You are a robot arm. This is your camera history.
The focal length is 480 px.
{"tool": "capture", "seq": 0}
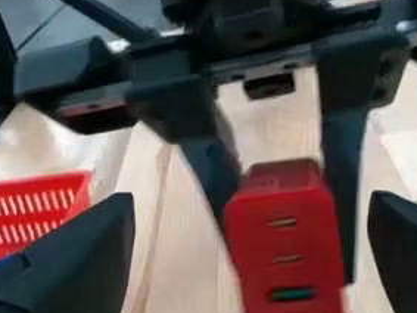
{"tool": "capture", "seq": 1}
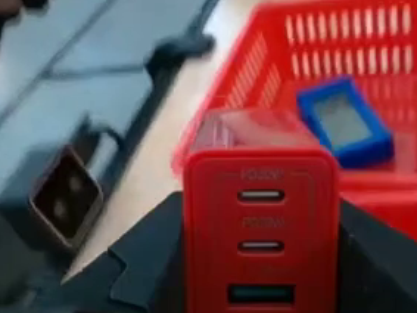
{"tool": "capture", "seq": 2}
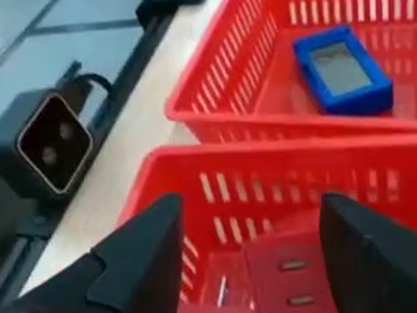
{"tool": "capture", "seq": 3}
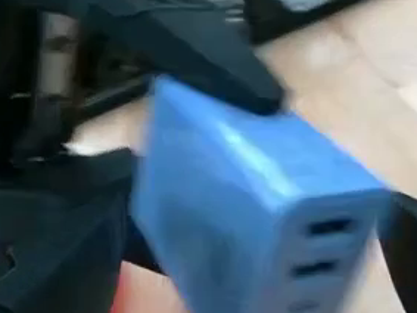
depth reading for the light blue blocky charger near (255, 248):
8.4 centimeters
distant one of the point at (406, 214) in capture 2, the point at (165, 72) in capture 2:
The point at (165, 72) in capture 2
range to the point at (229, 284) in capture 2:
20.5 centimeters
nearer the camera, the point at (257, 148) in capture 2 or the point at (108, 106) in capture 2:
The point at (257, 148) in capture 2
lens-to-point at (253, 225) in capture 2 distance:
20.1 centimeters
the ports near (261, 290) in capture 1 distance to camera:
8.7 centimeters
